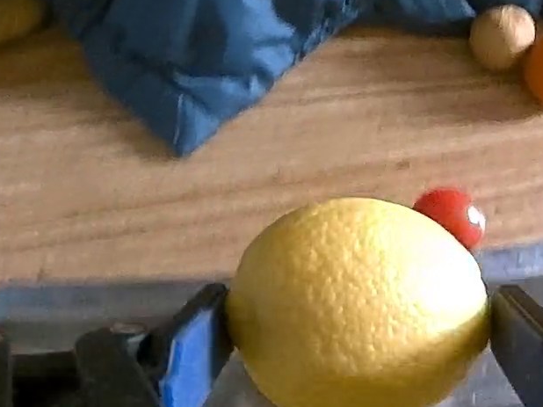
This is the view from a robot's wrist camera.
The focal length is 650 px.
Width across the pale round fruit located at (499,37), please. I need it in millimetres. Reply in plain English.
24 millimetres
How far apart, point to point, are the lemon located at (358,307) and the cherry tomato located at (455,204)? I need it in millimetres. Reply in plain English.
Around 99 millimetres.
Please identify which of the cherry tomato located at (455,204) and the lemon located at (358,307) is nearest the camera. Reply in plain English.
Pretty sure it's the lemon.
